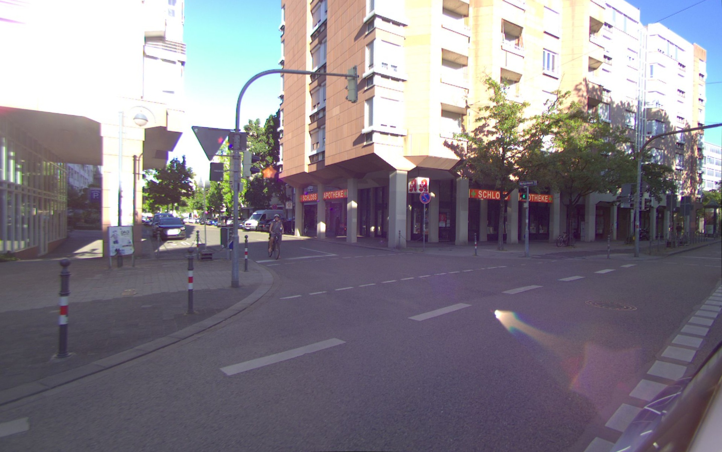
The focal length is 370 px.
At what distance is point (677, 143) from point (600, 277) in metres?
40.2

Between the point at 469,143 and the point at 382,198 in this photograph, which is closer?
the point at 469,143

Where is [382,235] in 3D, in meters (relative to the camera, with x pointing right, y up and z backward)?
(2.20, -1.14, -31.19)

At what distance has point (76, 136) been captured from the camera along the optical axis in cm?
1733

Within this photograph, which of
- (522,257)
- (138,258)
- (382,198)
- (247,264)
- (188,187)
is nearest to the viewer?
(247,264)

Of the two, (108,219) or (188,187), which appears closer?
(108,219)

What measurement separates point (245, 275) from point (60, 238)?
20.6 m

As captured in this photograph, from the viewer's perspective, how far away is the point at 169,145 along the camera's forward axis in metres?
19.1

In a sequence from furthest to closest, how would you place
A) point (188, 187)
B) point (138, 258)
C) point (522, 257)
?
point (188, 187)
point (522, 257)
point (138, 258)

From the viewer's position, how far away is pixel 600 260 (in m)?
15.2

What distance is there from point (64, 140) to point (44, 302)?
15.3 meters

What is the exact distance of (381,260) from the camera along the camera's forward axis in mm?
13656

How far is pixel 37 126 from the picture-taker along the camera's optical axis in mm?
15363

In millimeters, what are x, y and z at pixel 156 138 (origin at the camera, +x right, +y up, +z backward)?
(-9261, 3704, -17363)

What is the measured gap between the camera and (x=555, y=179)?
872 inches

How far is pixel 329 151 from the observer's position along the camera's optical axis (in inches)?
961

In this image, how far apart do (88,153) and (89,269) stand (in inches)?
563

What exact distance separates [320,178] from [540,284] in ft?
72.1

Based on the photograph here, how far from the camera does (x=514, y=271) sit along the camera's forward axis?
1101 centimetres

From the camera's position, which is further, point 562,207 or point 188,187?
point 188,187

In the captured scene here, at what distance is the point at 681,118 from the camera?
3910cm

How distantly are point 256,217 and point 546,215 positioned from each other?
32.0 metres

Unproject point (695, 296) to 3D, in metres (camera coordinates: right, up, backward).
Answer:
(6.67, -1.42, -7.33)
